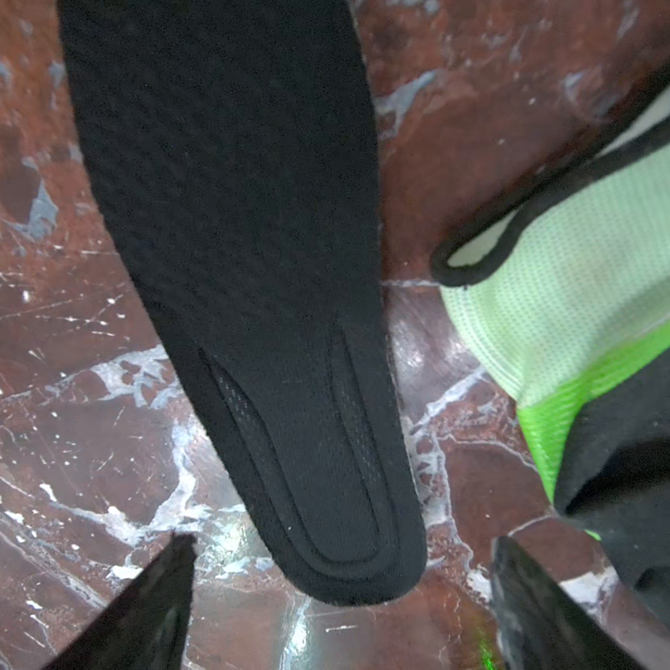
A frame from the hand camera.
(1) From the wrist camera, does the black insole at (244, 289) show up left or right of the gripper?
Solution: left
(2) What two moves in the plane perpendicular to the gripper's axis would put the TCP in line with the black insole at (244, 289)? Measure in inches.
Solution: left: 1.1 in / up: 1.9 in
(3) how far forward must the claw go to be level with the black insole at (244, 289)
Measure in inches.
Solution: 1.7 in
